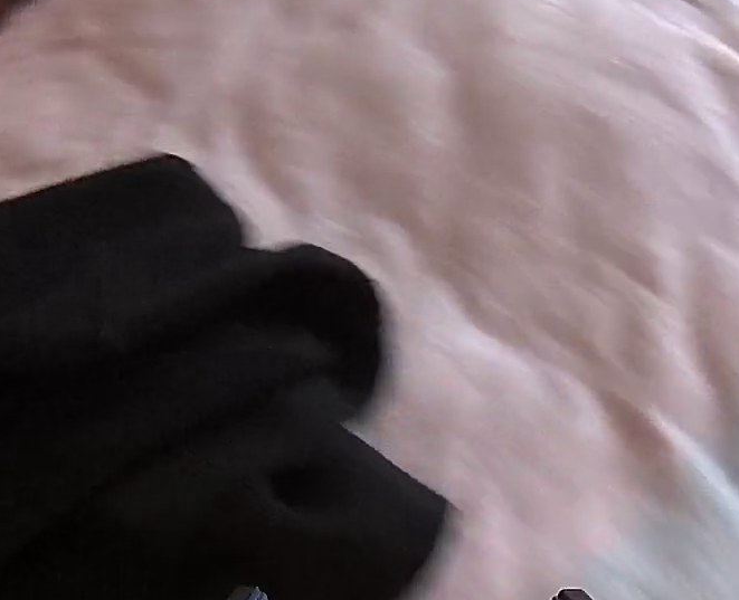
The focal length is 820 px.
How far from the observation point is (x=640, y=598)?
30.0cm

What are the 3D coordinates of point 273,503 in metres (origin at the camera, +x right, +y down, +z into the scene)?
(-0.032, 0.067, 0.272)

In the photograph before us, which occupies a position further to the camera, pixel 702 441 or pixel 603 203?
pixel 603 203

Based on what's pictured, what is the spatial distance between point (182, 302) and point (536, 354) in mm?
170

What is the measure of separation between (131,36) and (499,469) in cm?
45.4

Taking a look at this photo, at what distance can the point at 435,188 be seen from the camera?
465 millimetres

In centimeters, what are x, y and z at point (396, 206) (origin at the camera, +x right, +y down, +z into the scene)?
(1.5, -5.2, 46.1)

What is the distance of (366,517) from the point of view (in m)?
0.285

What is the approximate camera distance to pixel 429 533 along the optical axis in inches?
11.82

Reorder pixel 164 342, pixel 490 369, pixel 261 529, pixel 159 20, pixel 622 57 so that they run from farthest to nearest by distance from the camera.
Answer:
1. pixel 159 20
2. pixel 622 57
3. pixel 490 369
4. pixel 164 342
5. pixel 261 529

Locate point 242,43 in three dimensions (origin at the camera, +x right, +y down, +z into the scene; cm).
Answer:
(-9.3, -18.9, 58.6)

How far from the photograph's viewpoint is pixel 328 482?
28.8cm

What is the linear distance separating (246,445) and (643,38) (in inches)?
16.05

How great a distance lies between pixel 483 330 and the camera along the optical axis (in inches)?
15.87

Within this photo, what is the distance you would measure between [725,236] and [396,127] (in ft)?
0.663

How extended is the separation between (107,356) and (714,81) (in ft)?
1.351

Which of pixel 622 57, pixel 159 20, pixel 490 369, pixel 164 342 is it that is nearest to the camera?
pixel 164 342

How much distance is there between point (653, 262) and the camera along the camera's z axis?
41.4 cm

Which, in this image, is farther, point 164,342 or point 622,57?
point 622,57

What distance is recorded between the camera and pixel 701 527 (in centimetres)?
31.9

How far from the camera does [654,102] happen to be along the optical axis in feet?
1.585

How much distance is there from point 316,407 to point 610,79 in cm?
31.9

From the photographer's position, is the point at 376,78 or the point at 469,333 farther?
the point at 376,78
